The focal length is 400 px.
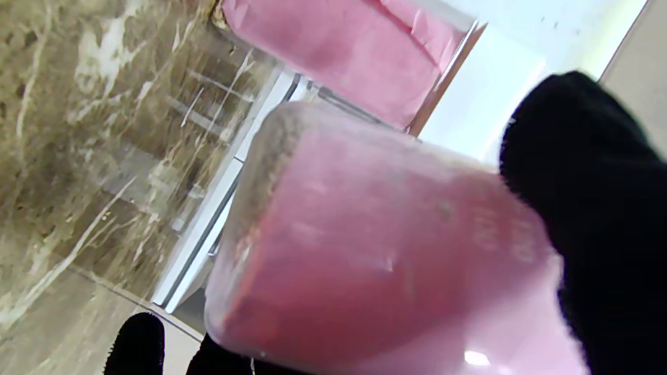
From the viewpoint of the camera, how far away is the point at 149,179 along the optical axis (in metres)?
0.21

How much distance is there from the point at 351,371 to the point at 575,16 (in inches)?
24.72

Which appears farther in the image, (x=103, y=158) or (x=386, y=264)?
(x=103, y=158)

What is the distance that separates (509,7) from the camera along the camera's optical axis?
0.57 metres

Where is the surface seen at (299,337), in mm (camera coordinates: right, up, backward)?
(-7, -29, -76)

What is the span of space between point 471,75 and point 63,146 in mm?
161

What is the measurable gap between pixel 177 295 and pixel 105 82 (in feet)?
1.60

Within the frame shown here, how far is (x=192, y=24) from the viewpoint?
0.17 metres

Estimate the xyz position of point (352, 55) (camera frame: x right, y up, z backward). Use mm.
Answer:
(8, 58, -178)

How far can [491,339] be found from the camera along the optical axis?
85 mm

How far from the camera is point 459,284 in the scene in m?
0.08

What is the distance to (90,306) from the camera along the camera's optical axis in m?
0.23

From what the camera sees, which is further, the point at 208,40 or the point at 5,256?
the point at 208,40

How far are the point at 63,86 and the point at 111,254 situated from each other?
0.471 ft

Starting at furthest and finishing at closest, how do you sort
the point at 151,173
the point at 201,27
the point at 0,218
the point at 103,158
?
the point at 151,173 → the point at 201,27 → the point at 103,158 → the point at 0,218

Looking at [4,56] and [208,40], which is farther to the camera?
[208,40]

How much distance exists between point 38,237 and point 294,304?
11.6 centimetres

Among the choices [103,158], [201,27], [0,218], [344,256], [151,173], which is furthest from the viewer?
[151,173]

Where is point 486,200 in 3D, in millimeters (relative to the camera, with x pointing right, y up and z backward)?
(31, -3, -84)

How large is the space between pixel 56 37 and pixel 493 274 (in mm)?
115

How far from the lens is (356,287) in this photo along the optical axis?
0.245ft

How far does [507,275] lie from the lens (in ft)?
0.27

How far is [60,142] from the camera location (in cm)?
11.6
